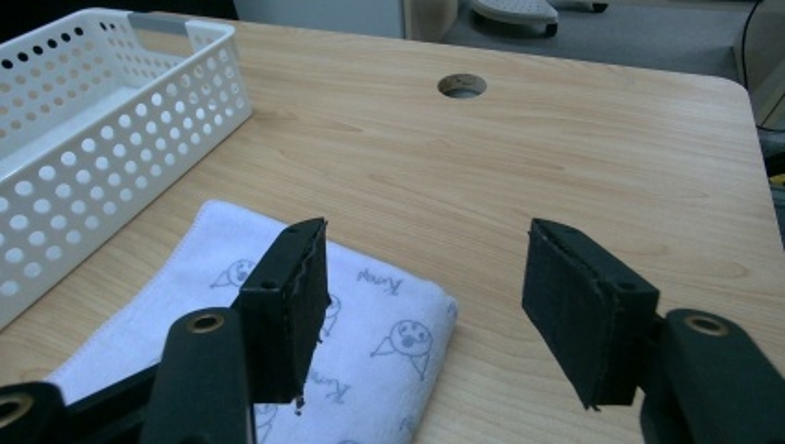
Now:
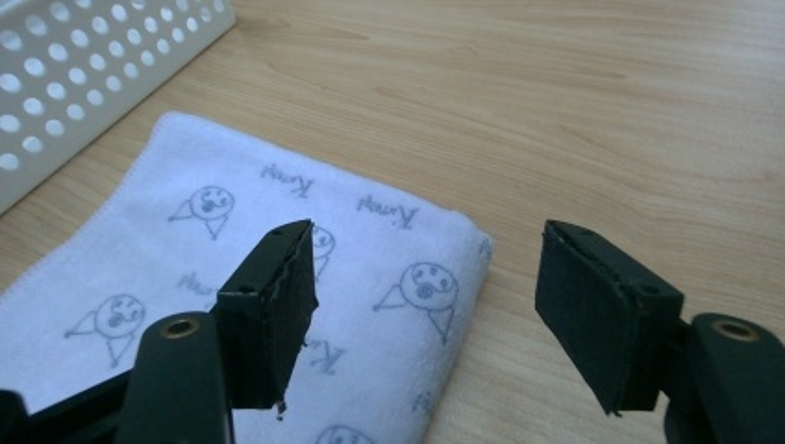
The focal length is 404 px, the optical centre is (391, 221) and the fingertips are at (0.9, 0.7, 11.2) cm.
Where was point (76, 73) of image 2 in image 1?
[130, 164]
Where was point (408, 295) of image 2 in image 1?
[395, 344]
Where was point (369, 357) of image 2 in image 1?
[368, 391]
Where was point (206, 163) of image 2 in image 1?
[239, 242]
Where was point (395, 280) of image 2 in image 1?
[386, 333]
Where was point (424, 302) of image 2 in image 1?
[407, 350]
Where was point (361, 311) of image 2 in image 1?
[362, 357]
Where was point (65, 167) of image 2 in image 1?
[114, 239]
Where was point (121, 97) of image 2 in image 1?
[160, 180]
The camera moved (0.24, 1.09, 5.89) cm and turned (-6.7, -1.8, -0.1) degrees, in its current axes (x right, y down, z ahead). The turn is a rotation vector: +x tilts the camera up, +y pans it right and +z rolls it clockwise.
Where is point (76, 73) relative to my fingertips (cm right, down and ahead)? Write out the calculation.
In image 1: (130, 164)
Lens distortion: small
Without the rotation = (130, 164) rotated by (6.7, 1.8, 0.1) degrees = (142, 116)
Parallax in x = 142 - 76 = 66 px
Pixels from centre = 142 - 391 = -249 px
Depth = (focal length * move right - pixels from centre * move ahead) / parallax = (404 * 0.24 - (-249) * 5.89) / 66 = (96.96 - (-1466.61)) / 66 = 1563.57 / 66 = 23.7 cm
Right of the camera ≈ -18.7 cm
Down from the camera ≈ -8.9 cm
Offset = (right, down, depth) - fingertips = (-18.7, -8.9, 23.7) - (0.9, 0.7, 11.2) = (-19.6, -9.6, 12.5) cm
Between the fingers? no
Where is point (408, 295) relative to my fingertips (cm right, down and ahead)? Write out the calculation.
In image 1: (395, 344)
Lens distortion: small
Without the rotation = (395, 344) rotated by (6.7, 1.8, 0.1) degrees = (407, 294)
Parallax in x = 407 - 408 = -1 px, too small to triangulate
Depth ≈ 14.2 cm
Right of the camera = (x - centre x) * depth / focal length = (408 - 391) * 14.2 / 404 = 0.6 cm
Down from the camera = (y - centre y) * depth / focal length = (295 - 221) * 14.2 / 404 = 2.6 cm
Offset = (right, down, depth) - fingertips = (0.6, 2.6, 14.2) - (0.9, 0.7, 11.2) = (-0.3, 1.9, 3.0) cm
Between the fingers? no
